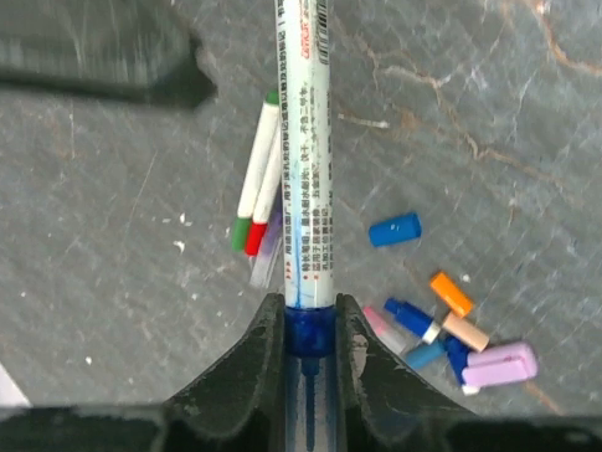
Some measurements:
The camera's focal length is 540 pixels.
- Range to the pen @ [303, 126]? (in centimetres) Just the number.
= 11.5
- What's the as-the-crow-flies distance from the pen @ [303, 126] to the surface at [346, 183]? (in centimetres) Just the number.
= 24.3
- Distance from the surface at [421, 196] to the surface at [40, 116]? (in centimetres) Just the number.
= 33.1
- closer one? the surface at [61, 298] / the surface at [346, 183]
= surface at [346, 183]
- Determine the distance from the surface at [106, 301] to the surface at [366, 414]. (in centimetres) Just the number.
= 47.9
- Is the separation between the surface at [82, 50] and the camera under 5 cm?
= no
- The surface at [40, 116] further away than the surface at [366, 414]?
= yes
